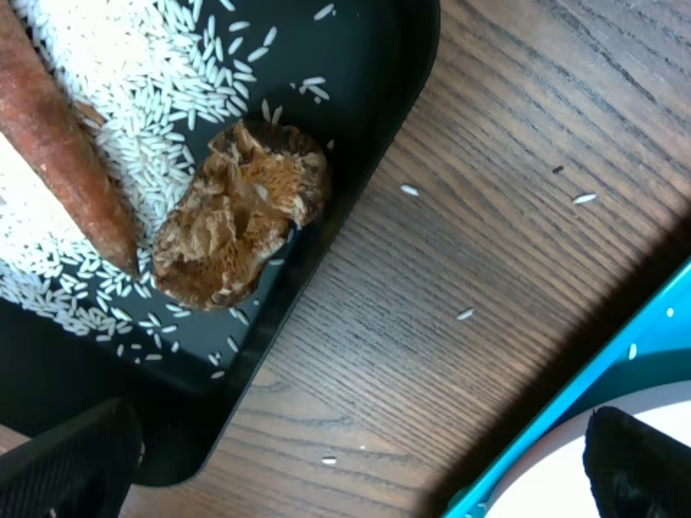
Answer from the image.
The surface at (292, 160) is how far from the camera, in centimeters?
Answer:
13.5 cm, roughly.
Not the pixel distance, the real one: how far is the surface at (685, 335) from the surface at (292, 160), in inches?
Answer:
The distance is about 5.7 in.
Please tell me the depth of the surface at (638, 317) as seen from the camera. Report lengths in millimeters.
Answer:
The camera is 145 mm from the surface at (638, 317).
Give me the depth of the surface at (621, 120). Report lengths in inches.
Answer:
The camera is 5.4 in from the surface at (621, 120).
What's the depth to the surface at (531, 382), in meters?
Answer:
Estimated at 0.176 m.
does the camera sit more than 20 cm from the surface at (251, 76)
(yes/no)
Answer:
No
